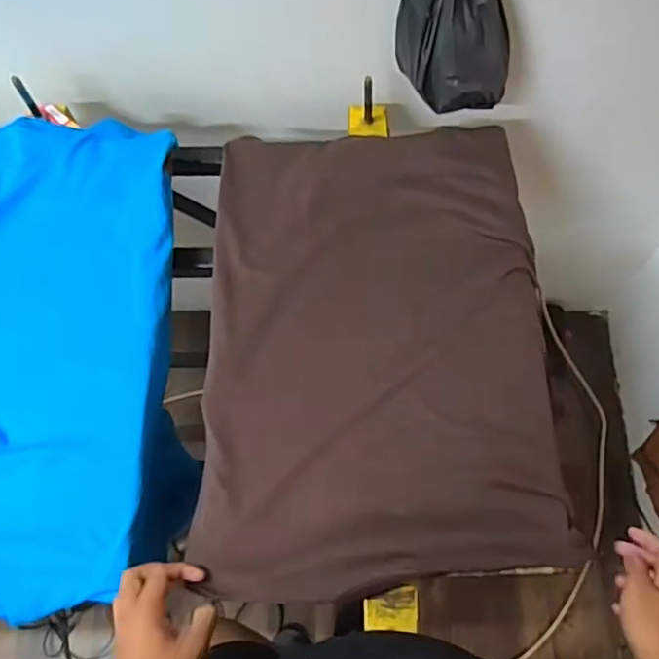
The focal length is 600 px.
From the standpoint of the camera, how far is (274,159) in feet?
2.93

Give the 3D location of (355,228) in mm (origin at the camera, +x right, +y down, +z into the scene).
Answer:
(36, -125, 772)

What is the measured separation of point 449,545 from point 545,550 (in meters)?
0.10

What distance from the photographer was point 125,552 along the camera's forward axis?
0.64 metres

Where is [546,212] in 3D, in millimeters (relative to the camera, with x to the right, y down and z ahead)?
(479, -252, 1303)

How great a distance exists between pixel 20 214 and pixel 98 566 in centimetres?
48.4

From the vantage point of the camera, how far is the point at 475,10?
0.77 m

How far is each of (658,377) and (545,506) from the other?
88.2 centimetres

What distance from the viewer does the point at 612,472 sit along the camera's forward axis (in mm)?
1496

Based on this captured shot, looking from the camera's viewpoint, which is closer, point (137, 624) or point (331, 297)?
point (137, 624)

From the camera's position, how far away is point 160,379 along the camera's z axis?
763 mm

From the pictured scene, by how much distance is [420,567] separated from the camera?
0.62 meters

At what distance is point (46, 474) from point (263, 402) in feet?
0.84

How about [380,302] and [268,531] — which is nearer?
[268,531]

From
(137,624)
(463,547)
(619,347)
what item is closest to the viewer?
(137,624)

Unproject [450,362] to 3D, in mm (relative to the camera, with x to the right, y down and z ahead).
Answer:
(151, 43, 727)

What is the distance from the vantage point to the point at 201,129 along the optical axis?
1.06 m

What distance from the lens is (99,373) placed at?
0.75 metres

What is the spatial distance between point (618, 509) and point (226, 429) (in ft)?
3.98

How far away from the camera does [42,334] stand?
2.535 feet

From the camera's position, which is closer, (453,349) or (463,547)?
(463,547)

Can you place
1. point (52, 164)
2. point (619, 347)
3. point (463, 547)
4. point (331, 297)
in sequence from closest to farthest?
point (463, 547) < point (331, 297) < point (52, 164) < point (619, 347)

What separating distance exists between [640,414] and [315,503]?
108.0 centimetres
